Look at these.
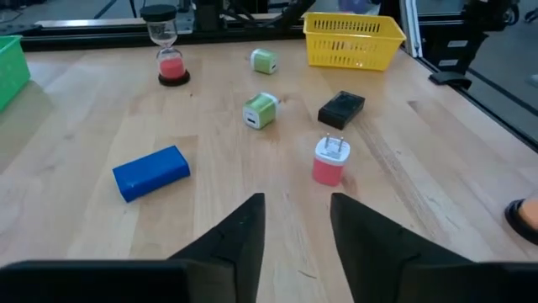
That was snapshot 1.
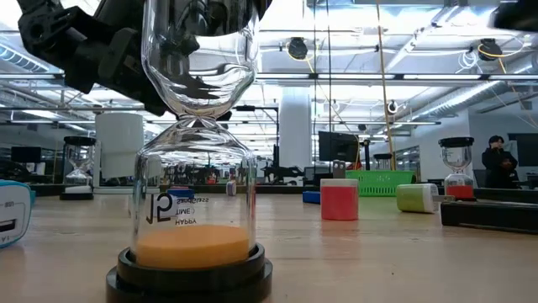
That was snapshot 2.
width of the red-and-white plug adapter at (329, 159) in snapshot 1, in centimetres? 2.7 cm
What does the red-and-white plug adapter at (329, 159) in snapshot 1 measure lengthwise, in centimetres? 4.6 cm
